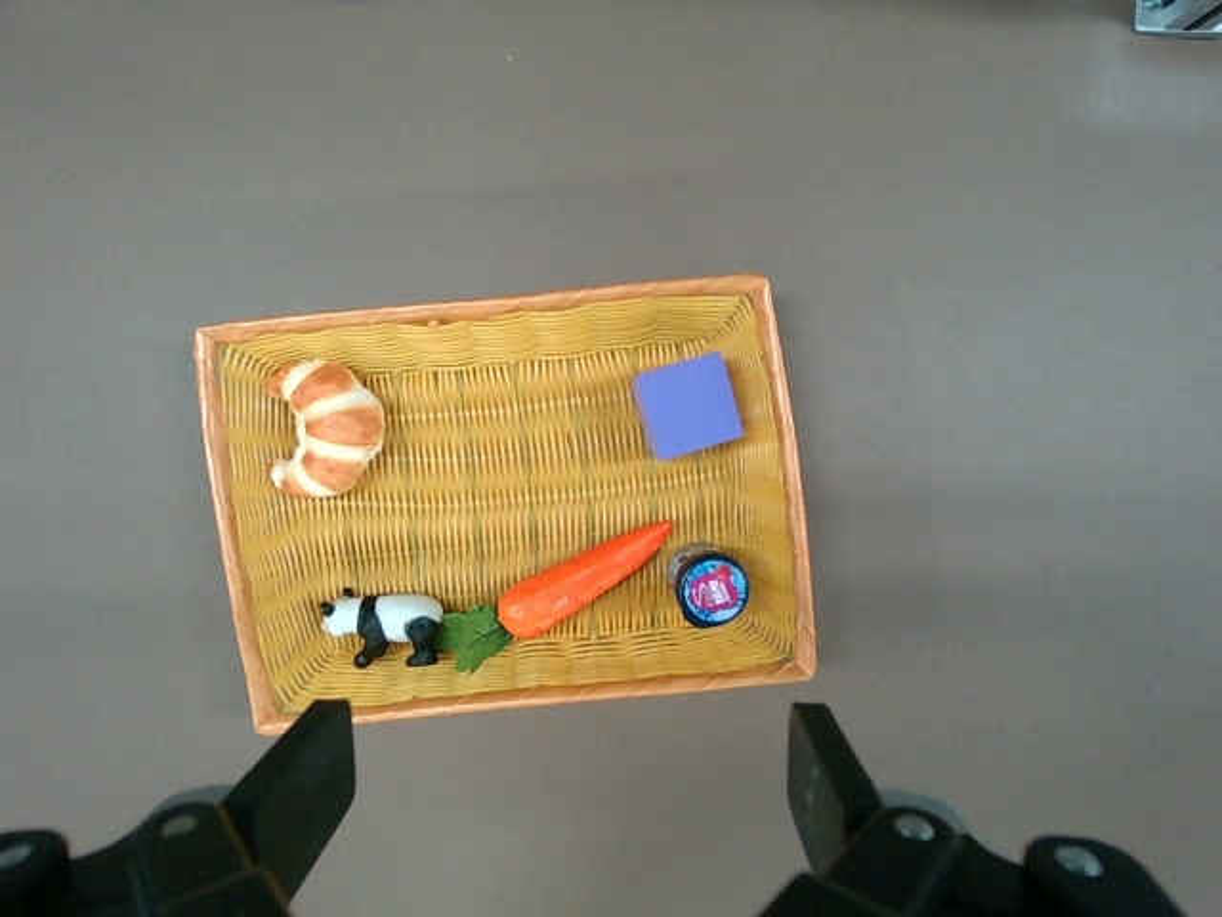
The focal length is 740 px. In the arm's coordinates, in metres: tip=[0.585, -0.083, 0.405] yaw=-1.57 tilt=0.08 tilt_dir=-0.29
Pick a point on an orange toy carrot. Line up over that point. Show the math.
Orange toy carrot: at (566, 587)
Going straight down, the gripper lands at: (592, 546)
Gap right in the picture ~ -0.019 m
Gap up in the picture ~ -0.028 m
Picture right, in the arm's axes = (cos(yaw), sin(yaw)) = (cos(-1.57), sin(-1.57)) = (0.001, -1.000)
Picture up, in the arm's axes = (-sin(yaw), cos(yaw)) = (1.000, 0.001)
Move = gap right * picture right + gap up * picture up = -0.019 * (0.001, -1.000) + (-0.028) * (1.000, 0.001) = (-0.028, 0.019) m
Goal = tip + move = (0.585, -0.083) + (-0.028, 0.019) = (0.557, -0.064) m
Length of the move = sqrt((-0.028)**2 + 0.019**2) = 0.034 m
Lined up before the move (within 0.02 m)? 0.034 >= 0.02, so no
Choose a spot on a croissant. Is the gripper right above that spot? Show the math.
Croissant: at (340, 421)
Going straight down, the gripper lands at: (592, 546)
Gap right in the picture ~ -0.173 m
Gap up in the picture ~ 0.094 m
Picture right, in the arm's axes = (cos(yaw), sin(yaw)) = (cos(-1.57), sin(-1.57)) = (0.001, -1.000)
Picture up, in the arm's axes = (-sin(yaw), cos(yaw)) = (1.000, 0.001)
Move = gap right * picture right + gap up * picture up = -0.173 * (0.001, -1.000) + 0.094 * (1.000, 0.001) = (0.094, 0.173) m
Goal = tip + move = (0.585, -0.083) + (0.094, 0.173) = (0.679, 0.090) m
Length of the move = sqrt(0.094**2 + 0.173**2) = 0.197 m
Lined up (within 0.02 m)? 0.197 >= 0.02, so no
